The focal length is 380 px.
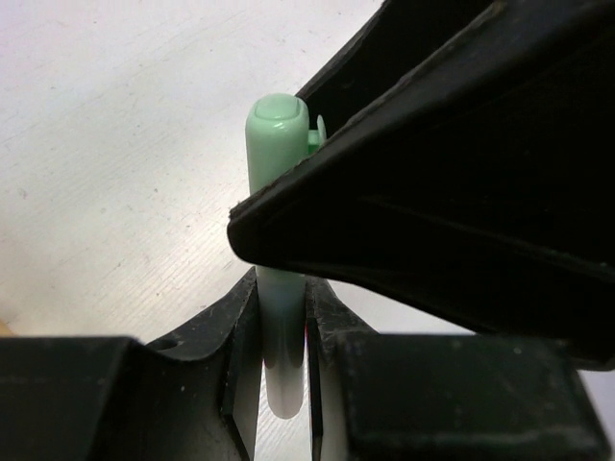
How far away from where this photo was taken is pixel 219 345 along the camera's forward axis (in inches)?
2.91

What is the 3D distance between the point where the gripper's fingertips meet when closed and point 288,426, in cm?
17.0

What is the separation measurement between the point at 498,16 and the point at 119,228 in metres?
0.281

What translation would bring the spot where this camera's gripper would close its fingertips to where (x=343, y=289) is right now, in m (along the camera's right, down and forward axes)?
(0.042, 0.030, 0.172)

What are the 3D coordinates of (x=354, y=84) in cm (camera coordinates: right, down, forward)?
(1.4, -3.9, 9.9)

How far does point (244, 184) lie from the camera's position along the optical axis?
1.060ft

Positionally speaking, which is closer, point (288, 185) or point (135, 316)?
point (288, 185)

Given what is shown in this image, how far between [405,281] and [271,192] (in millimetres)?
34

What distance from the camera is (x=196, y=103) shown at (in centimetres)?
33.3

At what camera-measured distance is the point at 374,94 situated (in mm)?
100

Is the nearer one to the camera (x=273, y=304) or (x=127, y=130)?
(x=273, y=304)

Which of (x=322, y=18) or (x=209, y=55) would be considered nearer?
(x=209, y=55)

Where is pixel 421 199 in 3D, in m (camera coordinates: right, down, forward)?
(0.021, -0.006, 0.065)

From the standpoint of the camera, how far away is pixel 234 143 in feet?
1.092

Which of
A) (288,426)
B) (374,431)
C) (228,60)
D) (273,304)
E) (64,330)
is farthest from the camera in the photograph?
(228,60)

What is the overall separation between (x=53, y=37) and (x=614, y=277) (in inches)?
15.55

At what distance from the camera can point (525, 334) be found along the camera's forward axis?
7.6cm

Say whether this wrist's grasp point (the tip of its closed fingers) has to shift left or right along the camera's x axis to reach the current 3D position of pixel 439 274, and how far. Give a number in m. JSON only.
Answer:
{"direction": "right", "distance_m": 0.034}

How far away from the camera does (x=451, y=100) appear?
0.051m

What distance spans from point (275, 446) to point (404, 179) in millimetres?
259

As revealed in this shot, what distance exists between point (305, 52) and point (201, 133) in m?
0.153

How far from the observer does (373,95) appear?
0.327 feet

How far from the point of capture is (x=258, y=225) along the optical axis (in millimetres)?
81

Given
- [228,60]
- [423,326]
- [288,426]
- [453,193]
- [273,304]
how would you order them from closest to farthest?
[453,193]
[273,304]
[288,426]
[423,326]
[228,60]

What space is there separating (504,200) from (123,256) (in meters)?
0.268

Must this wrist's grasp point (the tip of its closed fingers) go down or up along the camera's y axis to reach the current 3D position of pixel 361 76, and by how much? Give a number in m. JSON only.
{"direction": "up", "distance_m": 0.058}

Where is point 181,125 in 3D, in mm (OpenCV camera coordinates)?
(-102, -93, 322)
